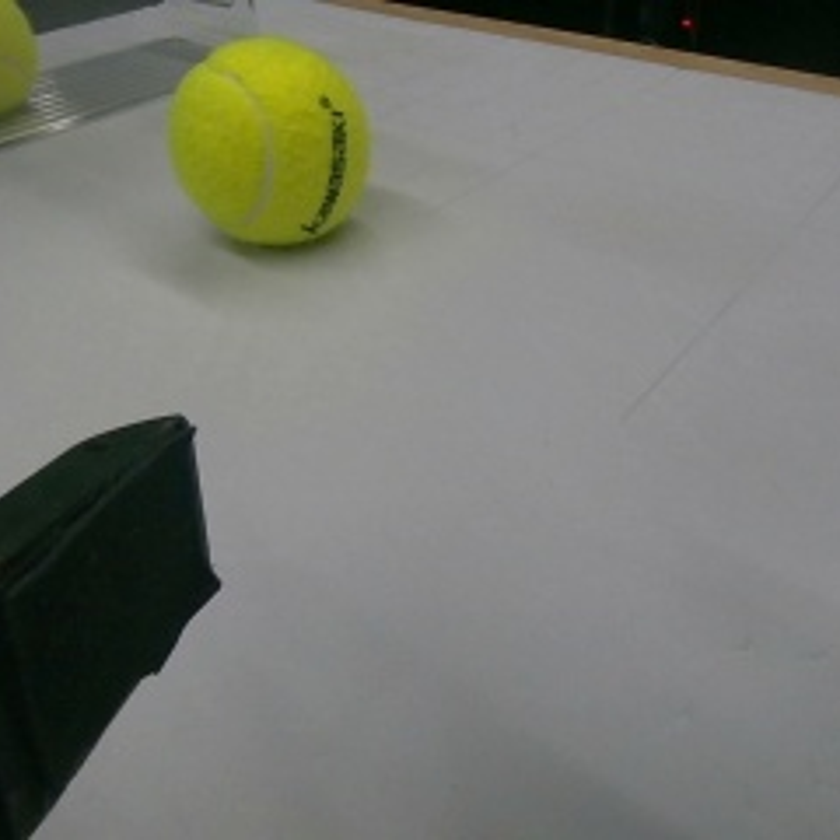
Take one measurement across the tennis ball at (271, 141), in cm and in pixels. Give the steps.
Actual size ~ 6.2 cm
Opposite edges: (169, 141), (369, 141)
Apparent size = 369 - 169 = 200 px
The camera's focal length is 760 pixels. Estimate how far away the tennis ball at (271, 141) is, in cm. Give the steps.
Distance = focal length * actual size / apparent size = 760 * 6.2 / 200 = 23.6 cm
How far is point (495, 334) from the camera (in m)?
0.228
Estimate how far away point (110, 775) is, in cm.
12.9
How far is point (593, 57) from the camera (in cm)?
44.1
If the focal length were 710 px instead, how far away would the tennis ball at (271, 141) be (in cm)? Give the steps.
Distance = focal length * actual size / apparent size = 710 * 6.2 / 200 = 22.0 cm
